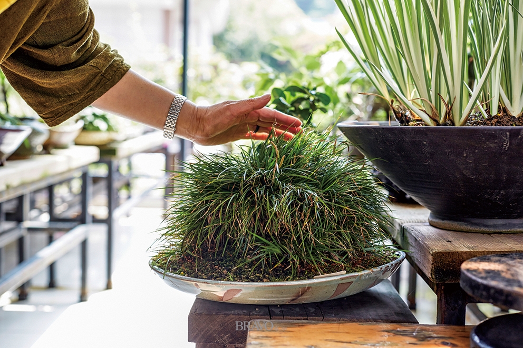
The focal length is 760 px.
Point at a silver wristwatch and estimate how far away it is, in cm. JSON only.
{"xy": [173, 116], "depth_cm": 125.1}
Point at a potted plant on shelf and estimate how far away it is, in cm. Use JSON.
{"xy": [277, 225], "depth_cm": 92.7}
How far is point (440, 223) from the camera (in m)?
1.033
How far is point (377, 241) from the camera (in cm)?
100.8
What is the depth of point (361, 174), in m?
1.036
